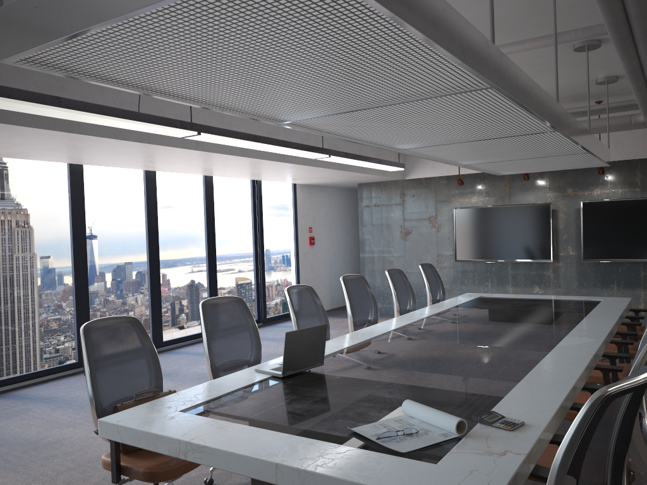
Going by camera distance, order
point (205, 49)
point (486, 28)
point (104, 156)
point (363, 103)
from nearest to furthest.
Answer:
point (205, 49) → point (363, 103) → point (486, 28) → point (104, 156)

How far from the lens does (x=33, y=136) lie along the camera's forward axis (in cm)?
487

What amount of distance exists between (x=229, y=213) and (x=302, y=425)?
277 inches

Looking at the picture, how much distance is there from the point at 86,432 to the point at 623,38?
5.02 meters

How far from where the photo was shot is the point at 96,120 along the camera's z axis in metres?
3.88

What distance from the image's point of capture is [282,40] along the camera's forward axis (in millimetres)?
2013

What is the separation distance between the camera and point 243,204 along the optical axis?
31.4 ft

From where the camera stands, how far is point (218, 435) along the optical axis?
2.44 m

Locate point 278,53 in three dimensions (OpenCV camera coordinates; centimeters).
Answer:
(-17, -73, 215)

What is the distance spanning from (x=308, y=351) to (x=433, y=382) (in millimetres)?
800

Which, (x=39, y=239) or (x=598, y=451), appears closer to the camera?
(x=598, y=451)

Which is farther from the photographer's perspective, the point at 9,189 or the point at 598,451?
the point at 9,189

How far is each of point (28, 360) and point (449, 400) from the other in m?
5.40

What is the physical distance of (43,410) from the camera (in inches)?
213

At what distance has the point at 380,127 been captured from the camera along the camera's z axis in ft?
12.4

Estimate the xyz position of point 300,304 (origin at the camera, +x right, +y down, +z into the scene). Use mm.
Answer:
(-195, 522, 4744)

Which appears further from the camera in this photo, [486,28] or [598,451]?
[486,28]

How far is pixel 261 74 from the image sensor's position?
243cm

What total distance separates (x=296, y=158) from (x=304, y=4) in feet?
19.2

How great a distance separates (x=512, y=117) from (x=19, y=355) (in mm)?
5759

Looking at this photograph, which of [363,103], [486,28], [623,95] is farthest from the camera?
[623,95]

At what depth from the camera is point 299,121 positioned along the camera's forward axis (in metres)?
3.49

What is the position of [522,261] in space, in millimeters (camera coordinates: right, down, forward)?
(3265, 317, 9206)
